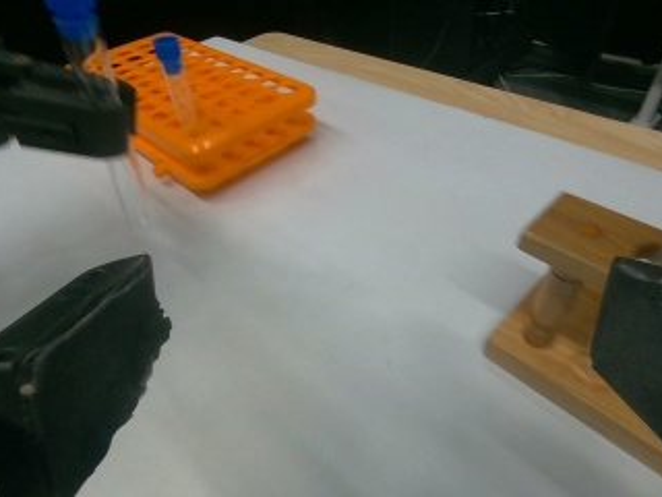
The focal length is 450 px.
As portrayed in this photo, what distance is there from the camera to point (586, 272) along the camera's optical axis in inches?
6.23

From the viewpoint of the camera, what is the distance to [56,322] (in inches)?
2.50

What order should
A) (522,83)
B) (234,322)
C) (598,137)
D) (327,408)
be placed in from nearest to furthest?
(327,408), (234,322), (598,137), (522,83)

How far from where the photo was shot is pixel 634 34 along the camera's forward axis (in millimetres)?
1725

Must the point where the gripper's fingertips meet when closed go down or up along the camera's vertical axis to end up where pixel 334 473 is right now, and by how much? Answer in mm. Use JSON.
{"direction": "down", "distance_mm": 90}

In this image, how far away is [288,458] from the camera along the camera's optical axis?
0.20m

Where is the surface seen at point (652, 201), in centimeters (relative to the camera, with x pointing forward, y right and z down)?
(30.4, 21.8, -3.2)

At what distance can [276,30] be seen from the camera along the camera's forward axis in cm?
155.6

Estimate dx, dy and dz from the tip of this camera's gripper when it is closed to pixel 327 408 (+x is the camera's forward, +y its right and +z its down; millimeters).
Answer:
(102, -10, 70)

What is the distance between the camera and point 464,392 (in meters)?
0.21

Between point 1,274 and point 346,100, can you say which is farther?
point 346,100

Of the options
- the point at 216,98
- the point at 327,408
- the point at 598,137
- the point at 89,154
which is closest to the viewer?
the point at 89,154

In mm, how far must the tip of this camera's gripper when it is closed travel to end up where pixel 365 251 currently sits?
177

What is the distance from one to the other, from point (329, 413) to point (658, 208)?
0.26m

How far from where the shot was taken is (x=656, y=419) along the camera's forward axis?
7.4 cm

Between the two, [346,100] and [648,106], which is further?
[648,106]

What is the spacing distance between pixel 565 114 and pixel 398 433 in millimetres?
370

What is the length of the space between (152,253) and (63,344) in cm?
25.7

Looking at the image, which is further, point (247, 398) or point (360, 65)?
point (360, 65)

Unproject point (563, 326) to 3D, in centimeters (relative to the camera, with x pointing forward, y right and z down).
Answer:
(22.0, 11.4, 3.8)

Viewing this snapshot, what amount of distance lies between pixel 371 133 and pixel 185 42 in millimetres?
228

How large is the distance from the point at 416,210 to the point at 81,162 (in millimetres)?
296

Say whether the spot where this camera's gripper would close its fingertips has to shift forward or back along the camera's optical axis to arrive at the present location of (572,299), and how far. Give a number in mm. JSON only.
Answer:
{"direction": "forward", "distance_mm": 73}

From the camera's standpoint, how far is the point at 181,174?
0.33 meters

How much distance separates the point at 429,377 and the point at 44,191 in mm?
336

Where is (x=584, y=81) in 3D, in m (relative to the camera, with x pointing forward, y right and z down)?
(1.484, 0.840, -0.552)

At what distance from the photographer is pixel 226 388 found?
22.6cm
